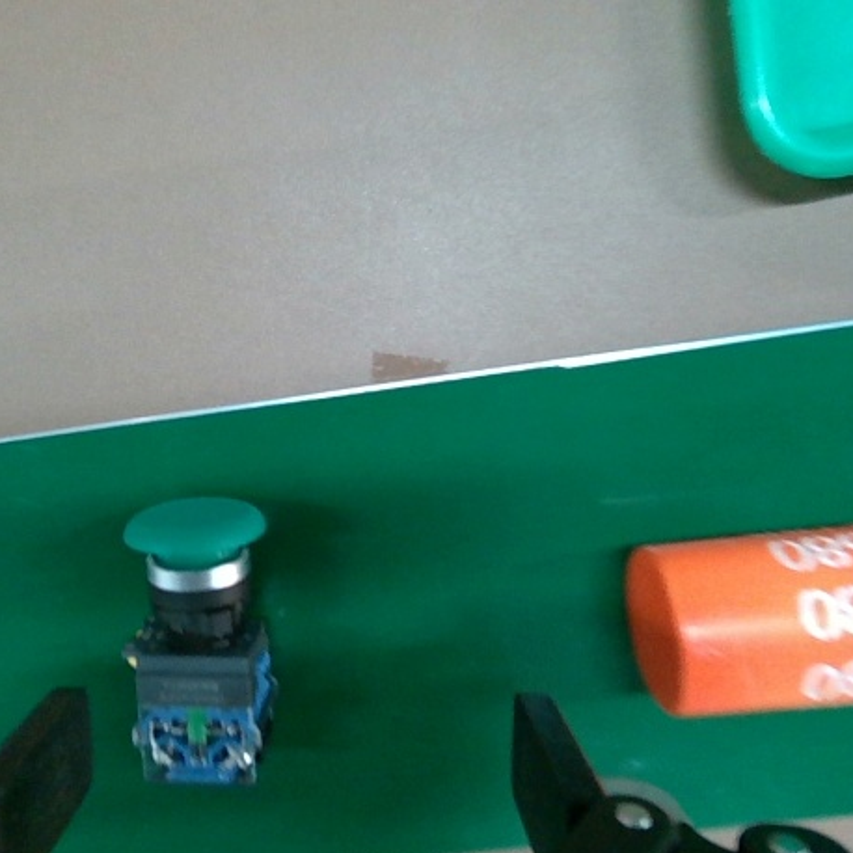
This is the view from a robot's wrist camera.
Input: If a printed copy of the photo were rotated by 180 degrees once, where would the orange cylinder at <827, 615> be, right or left?
A) left B) right
Output: A
Input: Splitting the picture with one vertical line so the orange cylinder at <827, 615> and the green-capped button at <198, 531> land on different sides, which side gets the orange cylinder at <827, 615>: left or right?
A) right B) left
Output: A
Input: Which thirds line would the green tray at <840, 75> have to cross the centre of the frame to reach: left or right?
A) left B) right
Output: A
Input: If the left and right halves of the photo were swapped, would the green-capped button at <198, 531> end up in the right half?
A) no B) yes
Output: B
